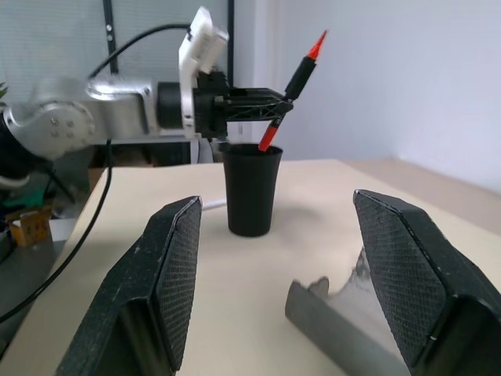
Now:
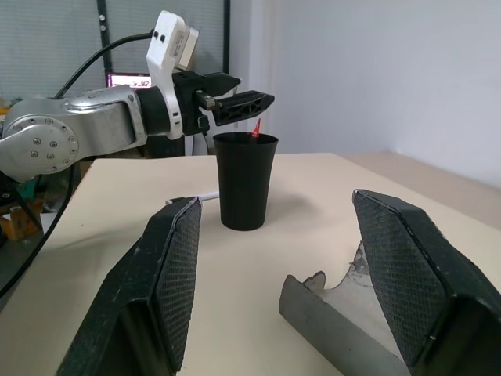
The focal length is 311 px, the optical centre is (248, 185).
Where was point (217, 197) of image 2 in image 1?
[224, 204]
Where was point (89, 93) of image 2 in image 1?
moved
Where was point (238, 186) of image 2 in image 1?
[244, 194]
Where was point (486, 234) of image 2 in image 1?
[487, 240]
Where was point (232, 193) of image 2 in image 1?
[238, 201]
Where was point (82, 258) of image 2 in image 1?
[97, 264]
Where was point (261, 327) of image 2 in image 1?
[268, 330]
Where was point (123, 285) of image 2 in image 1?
on the gripper
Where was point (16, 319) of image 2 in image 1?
[38, 322]
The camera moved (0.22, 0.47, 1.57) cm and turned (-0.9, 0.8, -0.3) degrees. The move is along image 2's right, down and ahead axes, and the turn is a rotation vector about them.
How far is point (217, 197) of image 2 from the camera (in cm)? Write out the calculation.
Match in image 1: (224, 204)
Lens distortion: small
Corrected for the turn = (224, 204) rotated by (0.9, -0.8, 0.3) degrees = (220, 199)
Disparity in x = 220 - 217 = 3 px, too small to triangulate
Depth by eye ~ 49.3 cm
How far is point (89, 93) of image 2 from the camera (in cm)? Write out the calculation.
Match in image 1: it moved, so can't triangulate
Depth by eye ~ 29.0 cm
